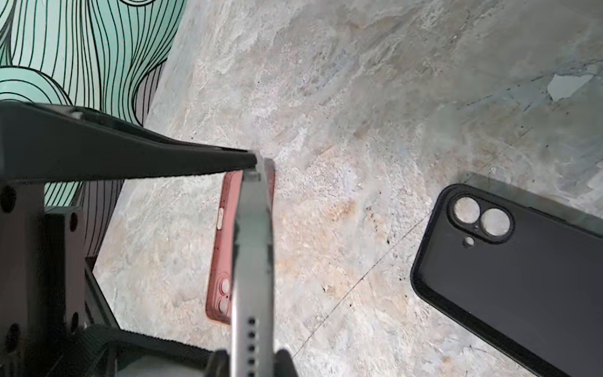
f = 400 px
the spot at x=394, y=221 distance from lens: 309 mm
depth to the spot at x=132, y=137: 114 mm
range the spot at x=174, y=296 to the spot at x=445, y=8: 398 mm
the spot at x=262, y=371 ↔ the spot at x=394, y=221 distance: 247 mm
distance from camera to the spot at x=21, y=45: 531 mm
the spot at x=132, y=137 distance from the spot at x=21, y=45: 587 mm
